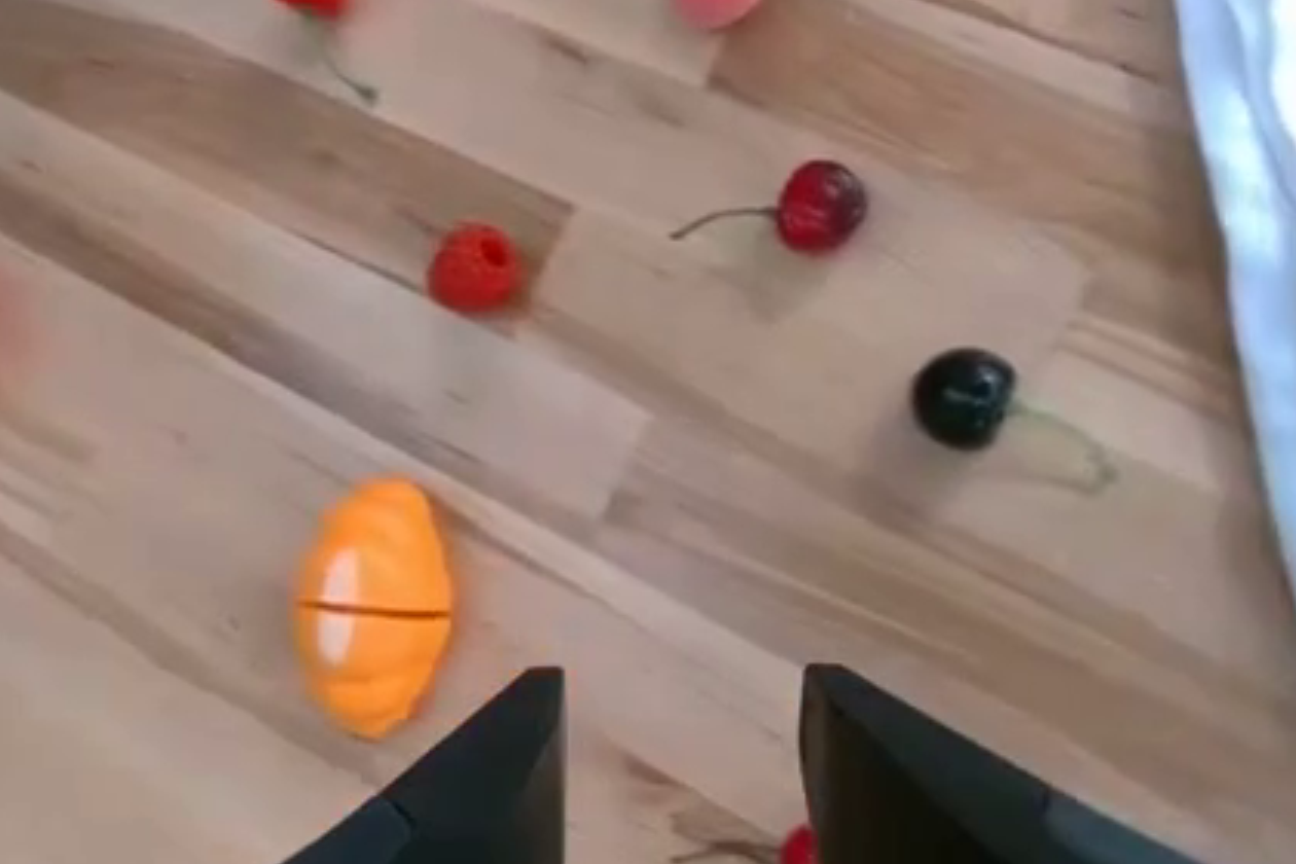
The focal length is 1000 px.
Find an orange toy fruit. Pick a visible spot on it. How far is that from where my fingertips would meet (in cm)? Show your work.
Where the fingertips would meet: pixel (699, 707), depth ≈ 10.9 cm
Orange toy fruit: pixel (374, 590), depth ≈ 27.2 cm
Forward = object depth − fingertip depth = 27.2 − 10.9 = 16.3 cm
Right of the fingertips ≈ -7.2 cm
Down from the fingertips ≈ -0.4 cm
Total distance = √(forward² + right² + down²) = √(16.3² + (-7.2)² + (-0.4)²) = 17.8 cm
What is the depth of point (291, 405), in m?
0.314
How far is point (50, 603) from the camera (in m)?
0.334
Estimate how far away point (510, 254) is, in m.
0.286
